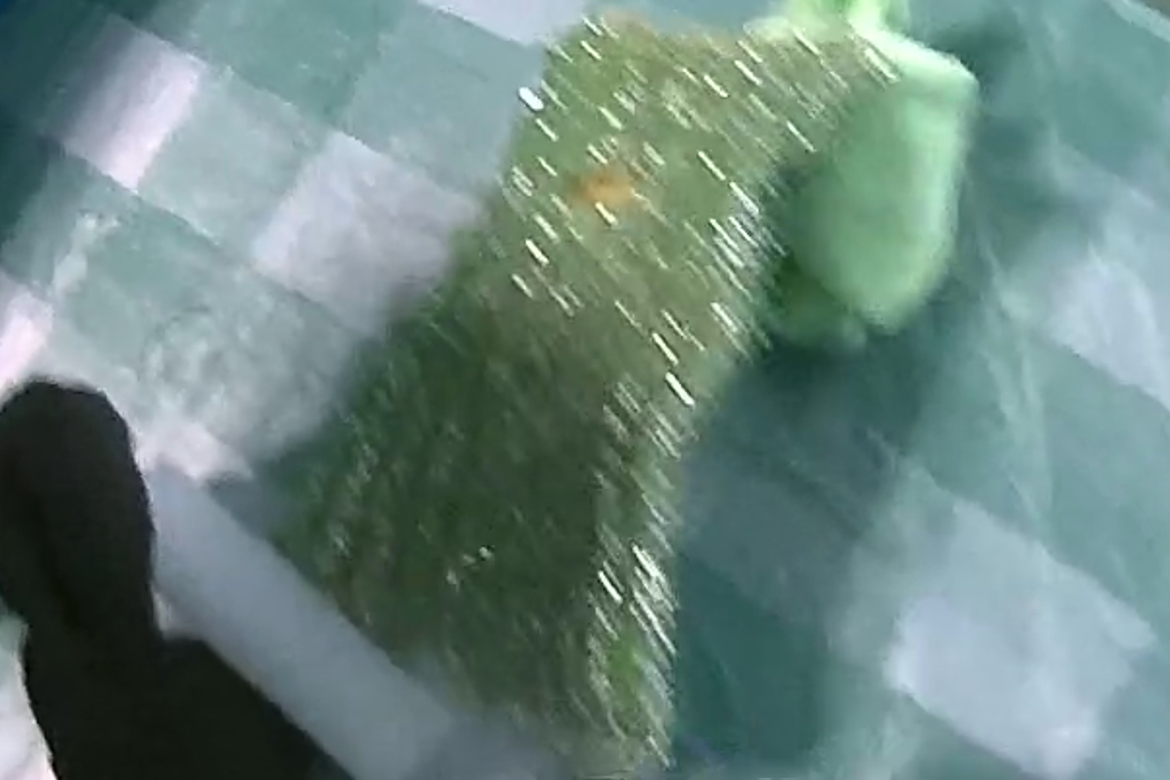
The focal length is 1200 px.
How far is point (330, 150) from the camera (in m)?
0.207
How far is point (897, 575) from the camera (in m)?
0.181
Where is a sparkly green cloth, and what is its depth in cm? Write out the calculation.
Location: (495, 495)
Edges: (460, 692), (678, 30)
Size in the image = √((678 − 460)² + (692 − 30)²) = 697 px
Real size ≈ 10.5 cm
Distance = focal length × real size / size in the image = 1200 × 10.5 / 697 = 18.1 cm
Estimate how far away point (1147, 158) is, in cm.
18.1
